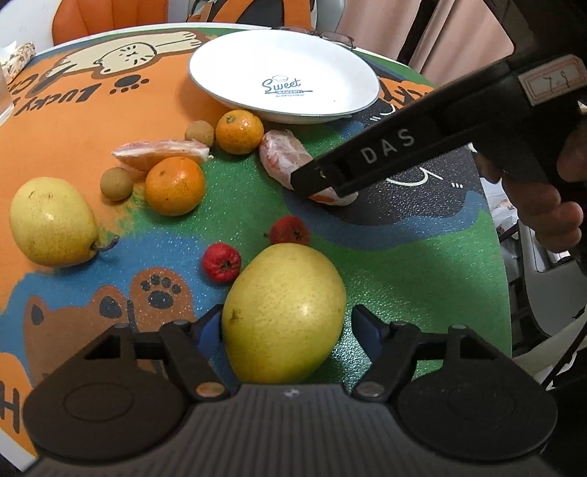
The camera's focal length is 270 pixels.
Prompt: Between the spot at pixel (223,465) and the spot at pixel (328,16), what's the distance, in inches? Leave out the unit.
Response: 32.5

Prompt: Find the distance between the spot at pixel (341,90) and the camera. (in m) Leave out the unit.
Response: 0.277

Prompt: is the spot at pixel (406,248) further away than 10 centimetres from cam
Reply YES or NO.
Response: YES

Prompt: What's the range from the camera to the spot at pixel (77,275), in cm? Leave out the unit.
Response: 15.5

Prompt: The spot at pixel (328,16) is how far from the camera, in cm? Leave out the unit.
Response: 53.5

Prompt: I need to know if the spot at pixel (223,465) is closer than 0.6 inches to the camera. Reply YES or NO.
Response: NO

